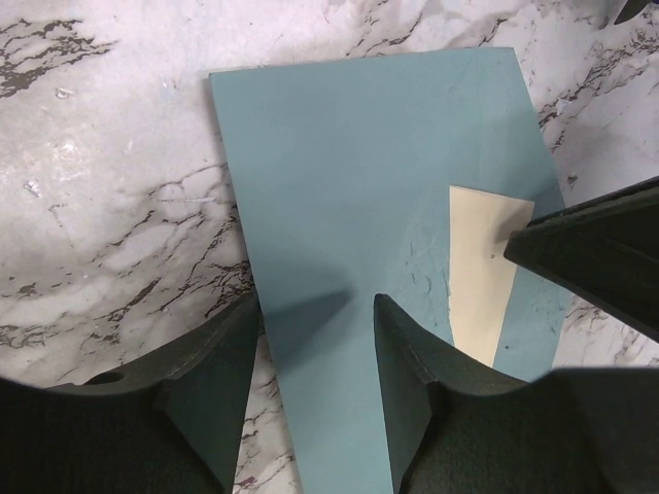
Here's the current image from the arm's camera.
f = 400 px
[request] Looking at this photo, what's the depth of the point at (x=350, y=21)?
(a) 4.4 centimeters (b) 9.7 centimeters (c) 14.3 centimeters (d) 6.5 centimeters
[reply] c
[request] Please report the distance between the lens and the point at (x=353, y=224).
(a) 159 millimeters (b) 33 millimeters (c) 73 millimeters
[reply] a
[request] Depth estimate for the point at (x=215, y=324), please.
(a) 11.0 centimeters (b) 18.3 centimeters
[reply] a
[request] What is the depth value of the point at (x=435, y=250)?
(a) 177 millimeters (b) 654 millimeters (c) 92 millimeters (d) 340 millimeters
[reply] a
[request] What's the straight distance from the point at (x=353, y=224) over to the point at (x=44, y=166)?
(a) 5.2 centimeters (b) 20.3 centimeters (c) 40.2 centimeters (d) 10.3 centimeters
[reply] d
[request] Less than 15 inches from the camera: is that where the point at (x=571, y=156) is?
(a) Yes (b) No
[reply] a
